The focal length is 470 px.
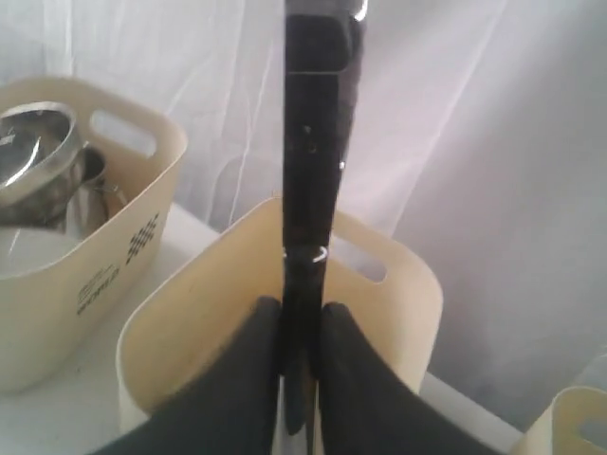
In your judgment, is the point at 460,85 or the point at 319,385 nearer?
the point at 319,385

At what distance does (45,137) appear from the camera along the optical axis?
41.9 cm

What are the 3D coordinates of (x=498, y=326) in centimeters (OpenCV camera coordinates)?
(21.4, 13.1, 51.4)

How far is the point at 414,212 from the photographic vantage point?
504 mm

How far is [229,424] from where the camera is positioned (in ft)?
0.213

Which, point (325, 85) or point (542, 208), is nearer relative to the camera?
point (325, 85)

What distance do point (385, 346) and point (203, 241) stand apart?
10.24 inches

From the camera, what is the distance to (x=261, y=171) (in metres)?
0.606

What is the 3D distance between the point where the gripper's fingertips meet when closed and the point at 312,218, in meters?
0.044

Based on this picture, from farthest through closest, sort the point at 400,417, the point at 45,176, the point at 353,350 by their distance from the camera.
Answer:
the point at 45,176, the point at 353,350, the point at 400,417

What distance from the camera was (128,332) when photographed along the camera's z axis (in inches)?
11.39

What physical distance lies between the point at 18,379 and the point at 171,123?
263 millimetres

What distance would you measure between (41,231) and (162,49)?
315 mm

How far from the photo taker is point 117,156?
506 millimetres

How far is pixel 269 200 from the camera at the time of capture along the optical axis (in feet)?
1.400

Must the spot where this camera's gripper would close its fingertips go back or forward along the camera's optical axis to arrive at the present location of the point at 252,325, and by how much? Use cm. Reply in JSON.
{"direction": "back", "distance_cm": 2.1}

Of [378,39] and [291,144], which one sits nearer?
[291,144]

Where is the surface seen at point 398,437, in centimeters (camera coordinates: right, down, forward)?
(1.3, 3.1, 6.4)

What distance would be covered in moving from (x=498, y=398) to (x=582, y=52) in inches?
15.40

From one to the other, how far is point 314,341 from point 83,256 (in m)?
0.297

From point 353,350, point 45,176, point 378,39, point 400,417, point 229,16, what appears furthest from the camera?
point 229,16

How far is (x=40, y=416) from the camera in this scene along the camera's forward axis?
37.9 cm

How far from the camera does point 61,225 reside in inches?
16.35

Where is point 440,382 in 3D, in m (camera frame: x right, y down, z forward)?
(0.147, 0.187, 0.500)

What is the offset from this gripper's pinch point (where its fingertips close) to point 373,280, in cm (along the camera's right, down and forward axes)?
(7.0, 4.0, 33.9)

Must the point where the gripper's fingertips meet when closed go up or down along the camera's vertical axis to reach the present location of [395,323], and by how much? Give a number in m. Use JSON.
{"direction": "down", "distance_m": 0.076}

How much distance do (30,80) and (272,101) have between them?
25.3cm
